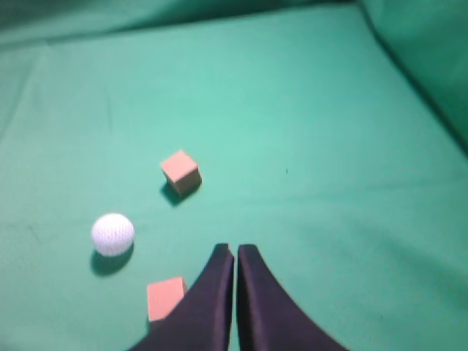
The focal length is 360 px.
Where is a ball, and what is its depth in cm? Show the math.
Position in the image: (112, 232)
Endpoints: (112, 213), (112, 256)
Size in the image = 256 - 213 = 43 px
Physical size ~ 3.9 cm
Depth = focal length * physical size / size in the image = 360 * 3.9 / 43 = 32.7 cm
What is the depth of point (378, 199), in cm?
36.4
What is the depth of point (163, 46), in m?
0.573
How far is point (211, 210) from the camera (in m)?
0.378
